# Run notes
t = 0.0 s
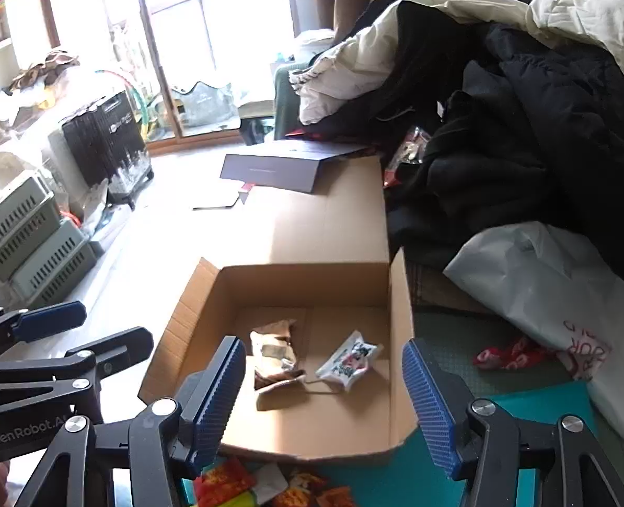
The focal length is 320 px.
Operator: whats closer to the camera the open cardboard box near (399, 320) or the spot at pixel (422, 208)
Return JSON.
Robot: {"result": "open cardboard box near (399, 320)"}
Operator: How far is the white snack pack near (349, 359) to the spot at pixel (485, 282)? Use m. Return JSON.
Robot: {"result_m": 0.183}
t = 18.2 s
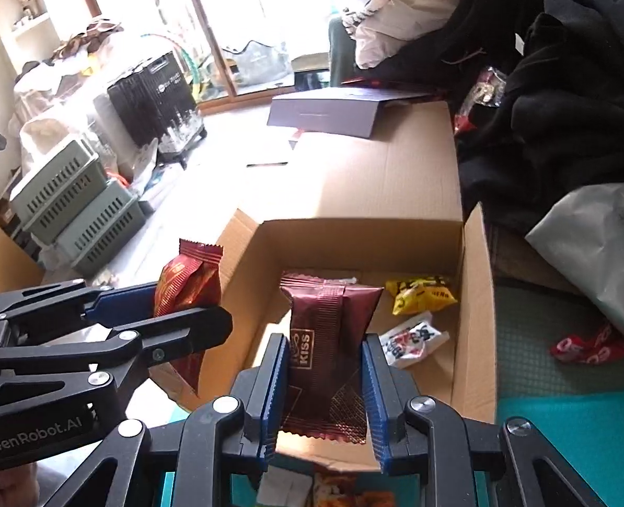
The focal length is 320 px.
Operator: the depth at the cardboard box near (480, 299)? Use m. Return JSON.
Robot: {"result_m": 0.217}
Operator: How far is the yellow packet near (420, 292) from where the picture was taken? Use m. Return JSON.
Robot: {"result_m": 0.306}
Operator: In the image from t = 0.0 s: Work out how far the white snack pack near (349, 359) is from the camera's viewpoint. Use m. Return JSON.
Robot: {"result_m": 0.359}
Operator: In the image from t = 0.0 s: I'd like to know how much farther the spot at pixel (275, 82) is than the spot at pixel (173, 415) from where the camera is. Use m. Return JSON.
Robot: {"result_m": 0.893}
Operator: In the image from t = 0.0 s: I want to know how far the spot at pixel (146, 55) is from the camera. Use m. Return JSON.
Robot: {"result_m": 2.289}
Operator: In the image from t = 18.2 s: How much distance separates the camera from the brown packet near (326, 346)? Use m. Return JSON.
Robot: {"result_m": 0.114}
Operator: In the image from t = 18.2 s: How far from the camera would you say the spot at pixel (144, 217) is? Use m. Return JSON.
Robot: {"result_m": 1.385}
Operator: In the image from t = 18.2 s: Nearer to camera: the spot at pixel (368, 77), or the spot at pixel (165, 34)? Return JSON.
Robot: {"result": "spot at pixel (368, 77)"}
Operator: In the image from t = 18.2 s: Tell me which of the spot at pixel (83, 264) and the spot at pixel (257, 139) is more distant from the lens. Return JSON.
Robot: {"result": "spot at pixel (257, 139)"}
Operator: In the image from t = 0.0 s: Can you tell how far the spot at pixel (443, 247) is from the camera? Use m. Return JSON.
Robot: {"result_m": 0.394}
